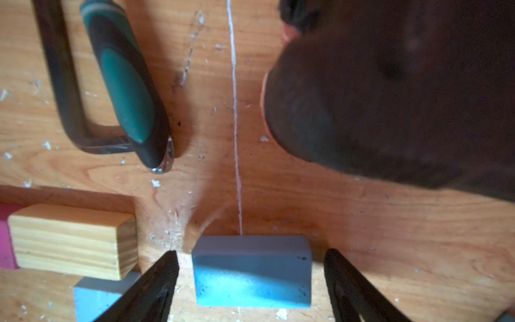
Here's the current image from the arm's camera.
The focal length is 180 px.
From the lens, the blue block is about 3.4 inches away.
